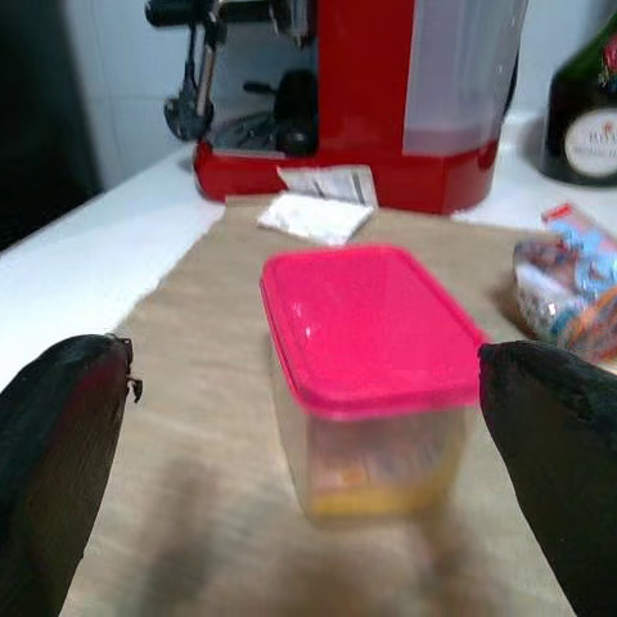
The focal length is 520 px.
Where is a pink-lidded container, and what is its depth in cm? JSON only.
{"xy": [365, 365], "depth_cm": 14.9}
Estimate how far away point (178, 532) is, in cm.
17.8
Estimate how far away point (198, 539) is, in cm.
17.6
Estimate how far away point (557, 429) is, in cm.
7.4
